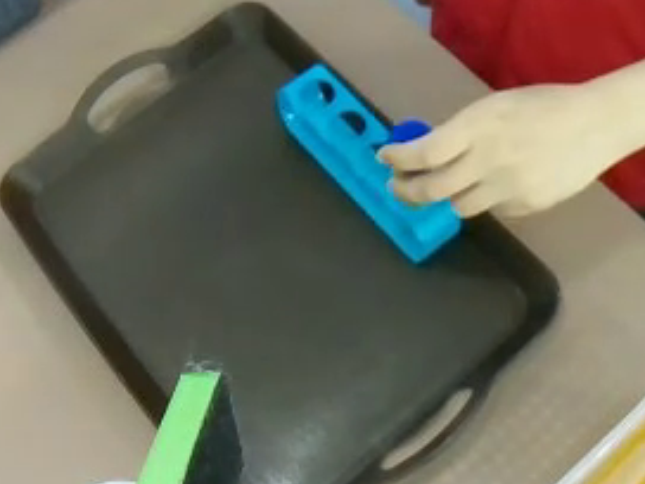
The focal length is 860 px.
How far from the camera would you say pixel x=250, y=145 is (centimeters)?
The distance between the lens and pixel x=250, y=145 is 71.0 cm.
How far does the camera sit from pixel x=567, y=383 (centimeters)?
The range from the camera to pixel x=567, y=383 is 60.2 cm.
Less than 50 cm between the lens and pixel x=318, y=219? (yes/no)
no
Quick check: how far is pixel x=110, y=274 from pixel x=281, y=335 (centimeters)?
A string stretched from pixel x=110, y=274 to pixel x=281, y=335 would measure 15.0 cm.
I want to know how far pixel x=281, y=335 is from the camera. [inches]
Seen from the camera, pixel x=281, y=335 lies at a depth of 25.3 in.
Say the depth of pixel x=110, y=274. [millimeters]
Along the camera's viewing axis, pixel x=110, y=274 is 679 mm out.
